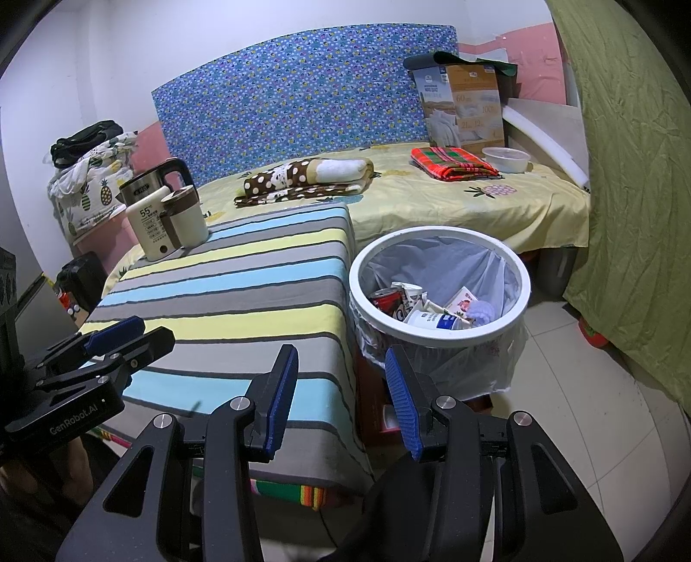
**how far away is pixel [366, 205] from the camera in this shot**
744 mm

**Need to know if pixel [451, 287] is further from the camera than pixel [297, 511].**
yes

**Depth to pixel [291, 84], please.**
1199 mm

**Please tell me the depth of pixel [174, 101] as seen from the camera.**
1160 mm

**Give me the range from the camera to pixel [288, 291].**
356 mm

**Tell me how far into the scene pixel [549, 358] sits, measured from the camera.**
660 mm

